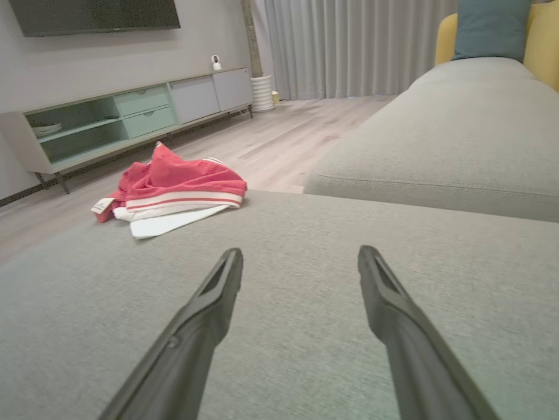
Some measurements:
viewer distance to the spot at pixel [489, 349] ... 0.143 metres
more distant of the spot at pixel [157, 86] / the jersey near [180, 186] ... the spot at pixel [157, 86]
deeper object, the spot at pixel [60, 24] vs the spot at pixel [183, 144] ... the spot at pixel [183, 144]
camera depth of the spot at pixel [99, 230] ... 0.398 metres
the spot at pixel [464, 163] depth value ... 0.451 metres
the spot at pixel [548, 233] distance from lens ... 0.234 metres
